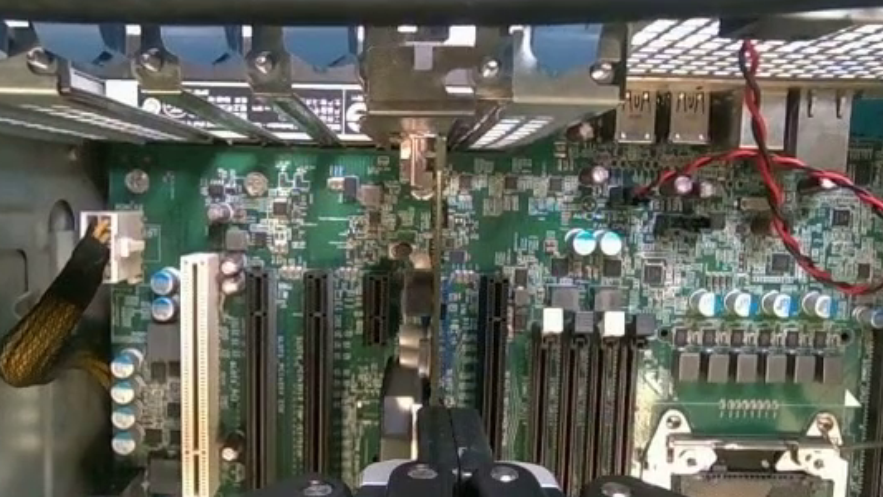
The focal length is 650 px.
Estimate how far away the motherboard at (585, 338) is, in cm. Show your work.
True size ≈ 27.4 cm
Endpoints: (113, 320), (873, 349)
Apparent size = sqrt((873 - 113)^2 + (349 - 320)^2) = 761 px
Distance = focal length * true size / apparent size = 650 * 27.4 / 761 = 23.4 cm
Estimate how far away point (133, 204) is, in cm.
22.9
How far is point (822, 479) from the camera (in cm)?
23.5
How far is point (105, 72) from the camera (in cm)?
12.0
